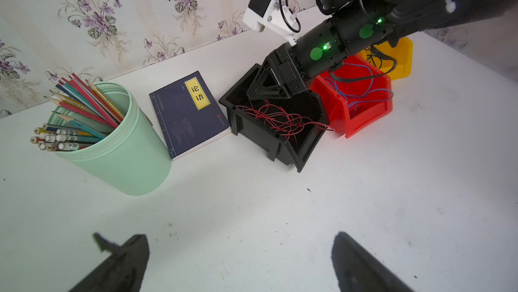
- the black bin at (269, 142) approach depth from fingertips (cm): 22.4
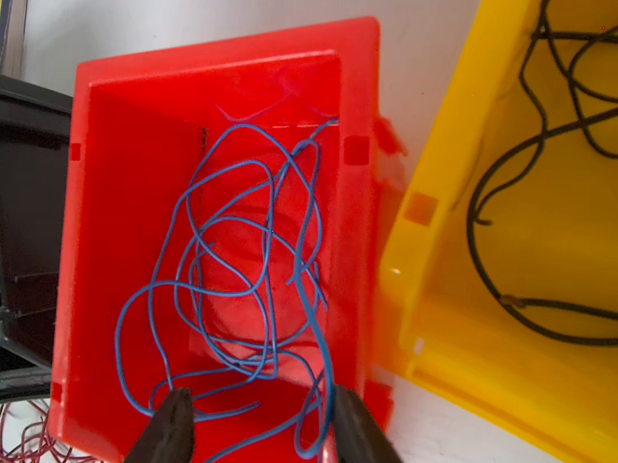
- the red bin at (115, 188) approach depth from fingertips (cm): 8.8
